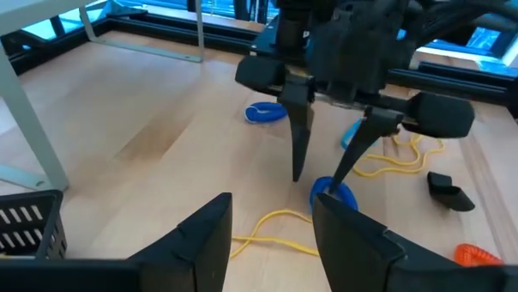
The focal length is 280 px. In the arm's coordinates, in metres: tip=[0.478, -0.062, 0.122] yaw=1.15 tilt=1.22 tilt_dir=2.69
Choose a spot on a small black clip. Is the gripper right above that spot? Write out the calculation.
Small black clip: at (446, 192)
Going straight down, the gripper lands: below the image
Offset right in the image: about 0.190 m
Offset up in the image: about 0.108 m
Image right, in the arm's axes = (cos(yaw), sin(yaw)) = (cos(1.15), sin(1.15)) = (0.408, 0.913)
Image up, in the arm's axes = (-sin(yaw), cos(yaw)) = (-0.913, 0.408)
Move = offset right * image right + offset up * image up = 0.190 * (0.408, 0.913) + 0.108 * (-0.913, 0.408) = (-0.021, 0.218) m
Target = tip + move = (0.478, -0.062) + (-0.021, 0.218) = (0.457, 0.156) m
Distance to move = sqrt((-0.021)^2 + 0.218^2) = 0.219 m
Lined up (within 0.02 m)? 0.219 >= 0.02, so no
